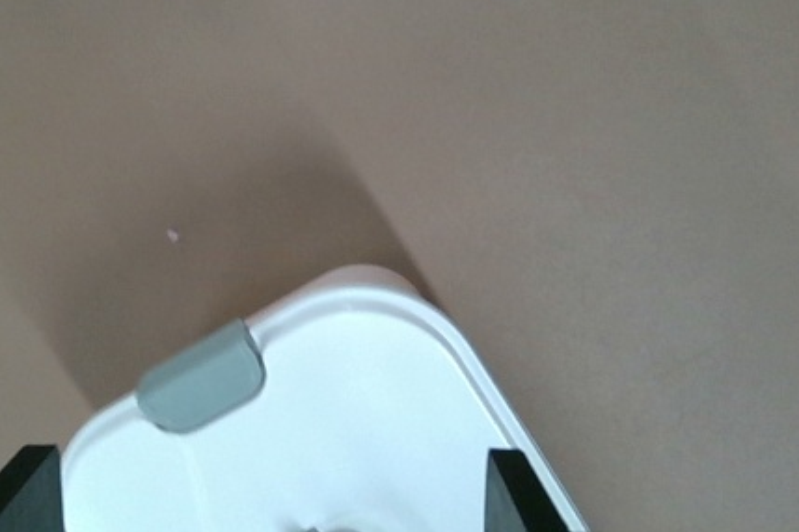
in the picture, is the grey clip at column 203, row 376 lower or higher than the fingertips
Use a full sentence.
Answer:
In the picture, the grey clip at column 203, row 376 appears higher than the fingertips.
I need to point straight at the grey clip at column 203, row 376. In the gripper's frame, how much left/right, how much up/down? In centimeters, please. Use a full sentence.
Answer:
To line the gripper up with the grey clip at column 203, row 376 in its own frame, it should move 4.5 cm to the left and 3.1 cm down.
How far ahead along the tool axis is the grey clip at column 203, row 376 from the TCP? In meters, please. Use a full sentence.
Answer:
Measured along the approach axis, the fingertips are short of the grey clip at column 203, row 376 by 0.178 m.
